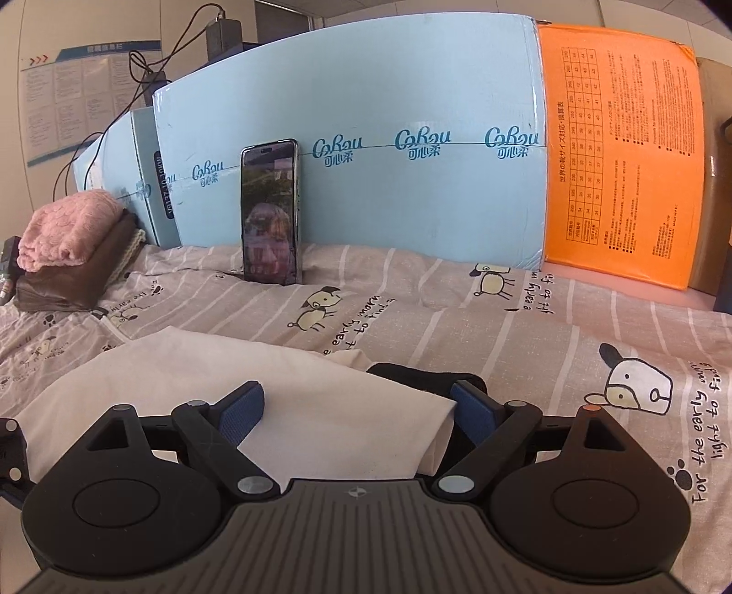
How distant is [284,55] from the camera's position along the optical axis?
28.3cm

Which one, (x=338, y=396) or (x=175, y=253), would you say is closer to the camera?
(x=338, y=396)

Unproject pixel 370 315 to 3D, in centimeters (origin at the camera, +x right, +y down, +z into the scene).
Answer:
(1.2, 0.9, 25.0)

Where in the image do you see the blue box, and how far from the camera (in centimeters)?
[389,92], 28.0 centimeters

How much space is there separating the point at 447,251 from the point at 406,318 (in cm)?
13.6

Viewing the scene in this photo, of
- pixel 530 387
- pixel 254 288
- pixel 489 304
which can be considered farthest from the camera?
pixel 254 288

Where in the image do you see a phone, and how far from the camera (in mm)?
(271, 213), 341 mm

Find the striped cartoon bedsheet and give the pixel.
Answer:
(458, 297)

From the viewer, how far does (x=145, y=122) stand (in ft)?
1.329

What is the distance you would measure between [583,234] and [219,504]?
40.3 cm

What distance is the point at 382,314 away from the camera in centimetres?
24.8

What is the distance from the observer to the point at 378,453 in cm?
12.5

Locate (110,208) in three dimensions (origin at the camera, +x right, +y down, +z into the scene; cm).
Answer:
(-40.5, -16.0, 44.5)

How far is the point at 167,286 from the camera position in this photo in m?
0.388

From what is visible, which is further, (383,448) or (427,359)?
(427,359)

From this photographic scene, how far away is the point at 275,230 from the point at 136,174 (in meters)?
0.312

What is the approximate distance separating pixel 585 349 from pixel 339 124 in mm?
292

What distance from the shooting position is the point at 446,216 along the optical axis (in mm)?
322

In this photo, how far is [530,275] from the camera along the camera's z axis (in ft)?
0.981

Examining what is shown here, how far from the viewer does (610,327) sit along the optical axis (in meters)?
0.227
